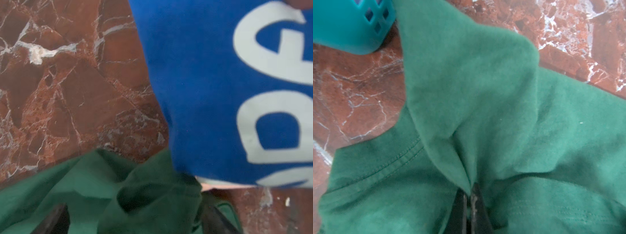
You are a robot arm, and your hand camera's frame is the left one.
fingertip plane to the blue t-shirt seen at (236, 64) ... 0.8 centimeters
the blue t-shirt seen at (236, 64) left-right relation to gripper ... right
